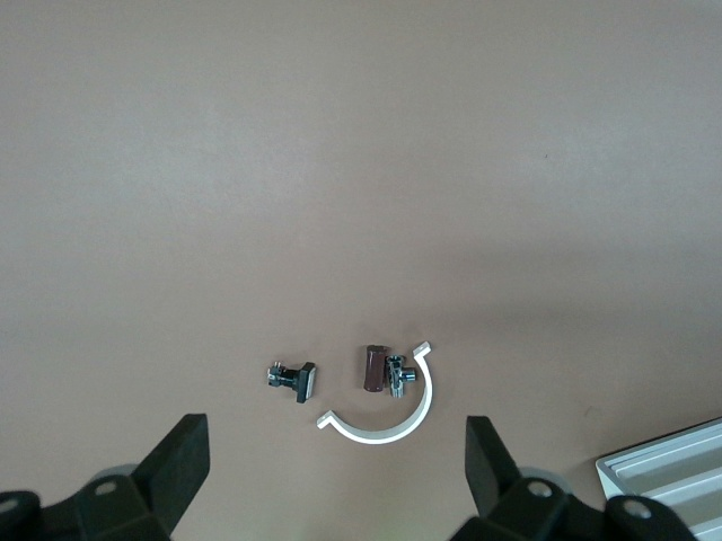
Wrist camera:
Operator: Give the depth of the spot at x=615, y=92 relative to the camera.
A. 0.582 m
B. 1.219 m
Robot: A. 0.582 m
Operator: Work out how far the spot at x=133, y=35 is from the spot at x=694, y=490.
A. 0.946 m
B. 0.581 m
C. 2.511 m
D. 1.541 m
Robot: A. 0.946 m
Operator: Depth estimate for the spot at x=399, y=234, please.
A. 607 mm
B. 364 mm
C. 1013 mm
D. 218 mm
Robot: A. 607 mm
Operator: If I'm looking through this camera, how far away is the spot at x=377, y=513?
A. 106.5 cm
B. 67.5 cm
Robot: B. 67.5 cm
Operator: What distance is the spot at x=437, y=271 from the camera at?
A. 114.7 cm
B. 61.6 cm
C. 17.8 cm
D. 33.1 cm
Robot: B. 61.6 cm
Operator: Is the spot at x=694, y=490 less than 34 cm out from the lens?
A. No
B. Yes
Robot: A. No
